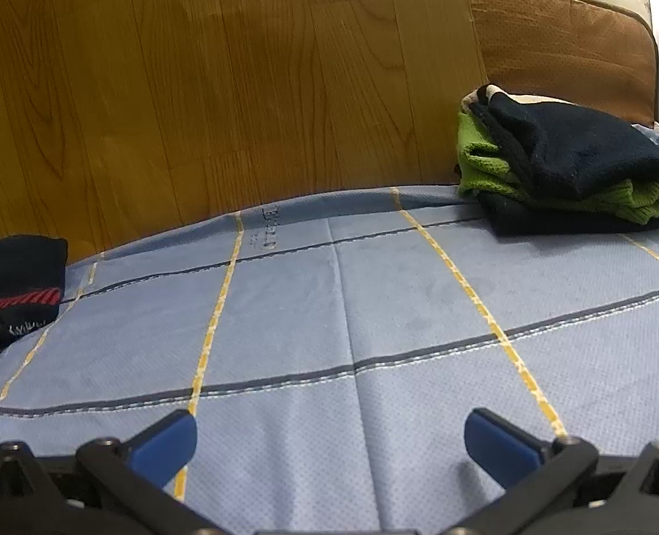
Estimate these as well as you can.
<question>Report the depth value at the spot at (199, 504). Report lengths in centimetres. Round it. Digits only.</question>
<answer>14</answer>
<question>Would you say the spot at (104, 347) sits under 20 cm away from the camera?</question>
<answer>no</answer>
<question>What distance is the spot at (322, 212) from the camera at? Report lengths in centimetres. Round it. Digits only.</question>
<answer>40</answer>
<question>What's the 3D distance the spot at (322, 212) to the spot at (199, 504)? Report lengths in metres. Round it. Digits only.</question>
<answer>0.30</answer>
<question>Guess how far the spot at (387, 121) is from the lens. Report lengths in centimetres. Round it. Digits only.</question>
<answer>42</answer>
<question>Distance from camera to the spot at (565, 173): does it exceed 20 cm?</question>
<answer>yes</answer>
